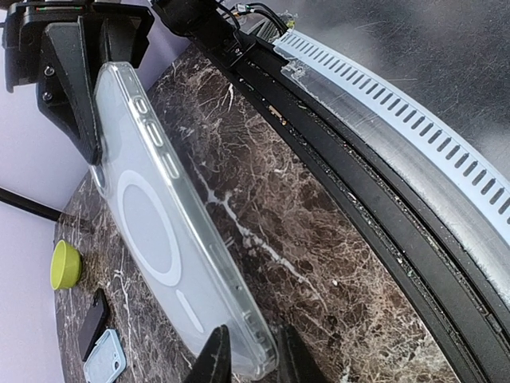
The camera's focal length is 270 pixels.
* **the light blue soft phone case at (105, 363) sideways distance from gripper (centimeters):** 24.2 left
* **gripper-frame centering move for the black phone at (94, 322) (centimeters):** 27.1 left; 27.6 down
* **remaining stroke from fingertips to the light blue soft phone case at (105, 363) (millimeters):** 142
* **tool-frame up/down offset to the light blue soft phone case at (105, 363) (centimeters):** 31.7 down
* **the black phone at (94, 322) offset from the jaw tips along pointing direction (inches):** 7.7
